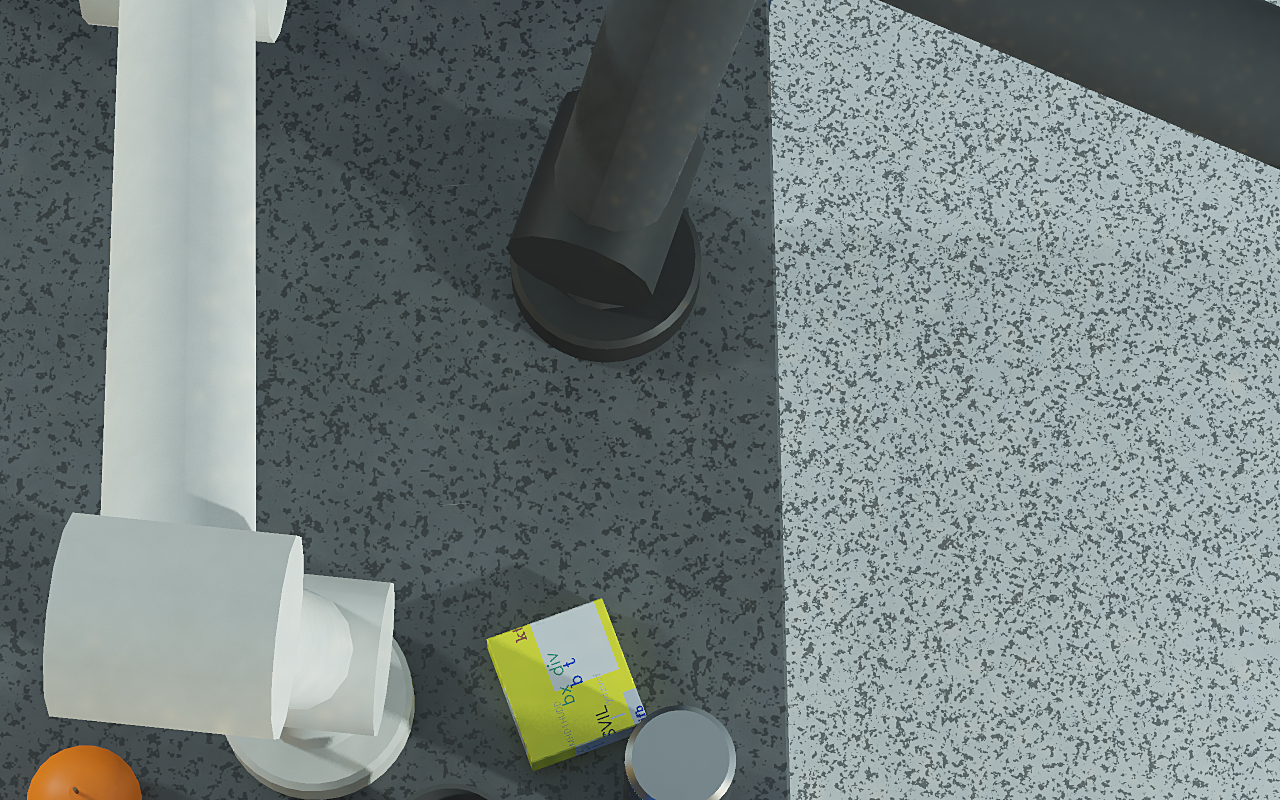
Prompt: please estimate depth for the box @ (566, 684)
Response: Around 7.2 ft

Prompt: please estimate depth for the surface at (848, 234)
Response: Around 9.9 ft

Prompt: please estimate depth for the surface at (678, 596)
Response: Around 7.3 ft

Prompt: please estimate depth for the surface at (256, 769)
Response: Around 7.1 ft

